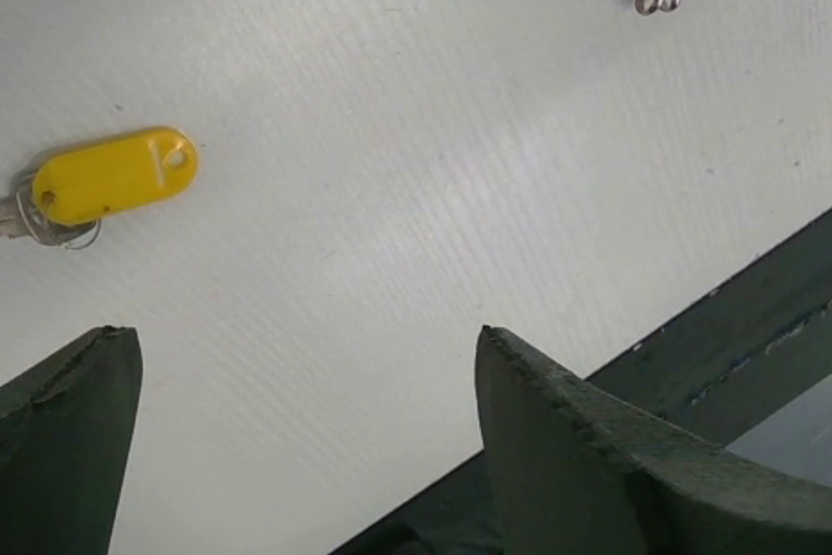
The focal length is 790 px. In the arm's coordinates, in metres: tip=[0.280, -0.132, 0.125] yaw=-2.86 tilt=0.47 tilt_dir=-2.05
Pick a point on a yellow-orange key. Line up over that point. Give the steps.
Yellow-orange key: at (118, 174)
Where the gripper would land: (192, 133)
Offset right in the picture ~ -0.023 m
Offset up in the picture ~ -0.008 m
Picture right, in the arm's axes = (cos(yaw), sin(yaw)) = (cos(-2.86), sin(-2.86)) = (-0.961, -0.278)
Picture up, in the arm's axes = (-sin(yaw), cos(yaw)) = (0.278, -0.961)
Move = offset right * picture right + offset up * picture up = -0.023 * (-0.961, -0.278) + (-0.008) * (0.278, -0.961) = (0.020, 0.014) m
New position = tip + move = (0.280, -0.132) + (0.020, 0.014) = (0.300, -0.118) m
Distance to move = sqrt(0.020**2 + 0.014**2) = 0.024 m
Lined up to begin with (within 0.02 m)? 0.024 >= 0.02, so no
